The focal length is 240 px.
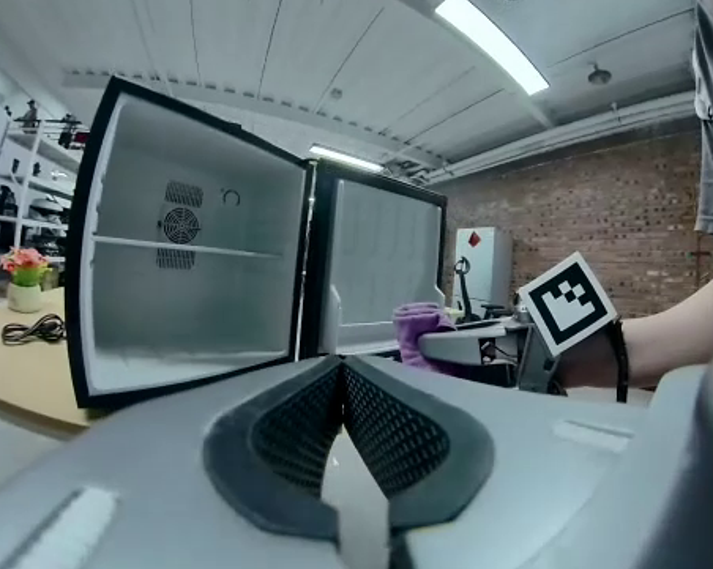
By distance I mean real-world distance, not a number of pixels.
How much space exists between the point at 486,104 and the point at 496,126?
0.52m

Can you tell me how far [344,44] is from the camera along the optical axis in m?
1.40

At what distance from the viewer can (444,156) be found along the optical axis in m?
3.46

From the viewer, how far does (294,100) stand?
7.267 ft

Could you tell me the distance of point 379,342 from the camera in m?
0.57

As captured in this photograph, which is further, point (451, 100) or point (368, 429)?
point (451, 100)

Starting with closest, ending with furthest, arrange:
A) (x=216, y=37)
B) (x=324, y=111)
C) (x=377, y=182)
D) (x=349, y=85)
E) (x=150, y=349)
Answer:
(x=150, y=349) < (x=377, y=182) < (x=216, y=37) < (x=349, y=85) < (x=324, y=111)

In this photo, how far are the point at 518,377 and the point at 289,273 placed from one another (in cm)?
43.8

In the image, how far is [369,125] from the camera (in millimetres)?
2737

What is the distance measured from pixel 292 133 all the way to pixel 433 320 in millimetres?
3449

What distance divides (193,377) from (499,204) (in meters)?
3.62

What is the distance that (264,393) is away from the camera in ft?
0.26

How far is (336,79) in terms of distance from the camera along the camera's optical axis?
1860mm

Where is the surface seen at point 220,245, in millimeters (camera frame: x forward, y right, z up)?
(532, -339, 90)

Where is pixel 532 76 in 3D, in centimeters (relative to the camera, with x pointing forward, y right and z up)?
(114.6, 137.3, 147.9)

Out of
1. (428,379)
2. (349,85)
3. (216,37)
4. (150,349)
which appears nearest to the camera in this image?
(428,379)

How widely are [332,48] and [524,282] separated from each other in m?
3.31

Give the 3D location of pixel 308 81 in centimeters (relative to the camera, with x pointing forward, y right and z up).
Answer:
(189.0, -48.1, 209.9)

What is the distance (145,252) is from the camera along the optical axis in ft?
1.30

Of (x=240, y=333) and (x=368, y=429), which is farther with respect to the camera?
(x=240, y=333)

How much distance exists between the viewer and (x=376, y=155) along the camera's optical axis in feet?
11.17

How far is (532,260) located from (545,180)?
1.00 metres

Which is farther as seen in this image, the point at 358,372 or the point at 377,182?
the point at 377,182
